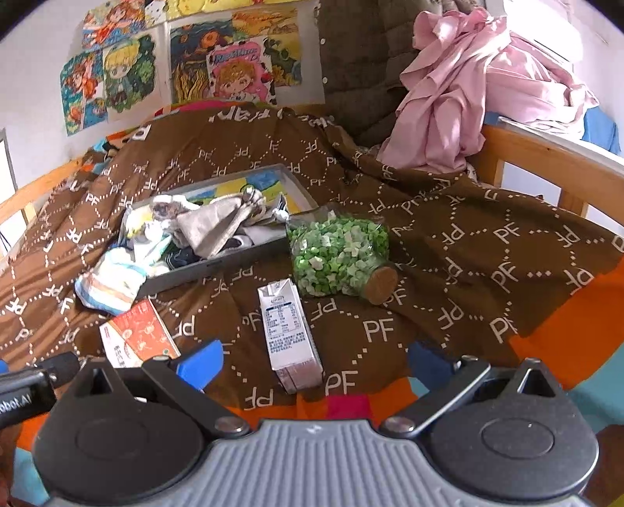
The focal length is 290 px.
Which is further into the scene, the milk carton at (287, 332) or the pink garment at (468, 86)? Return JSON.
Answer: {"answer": "pink garment"}
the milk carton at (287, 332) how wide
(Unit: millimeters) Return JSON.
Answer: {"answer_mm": 42}
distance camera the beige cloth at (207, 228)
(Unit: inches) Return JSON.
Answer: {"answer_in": 17}
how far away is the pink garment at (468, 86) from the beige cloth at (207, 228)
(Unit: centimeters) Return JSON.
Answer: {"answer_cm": 50}
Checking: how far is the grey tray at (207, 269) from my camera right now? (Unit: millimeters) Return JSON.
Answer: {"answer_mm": 391}
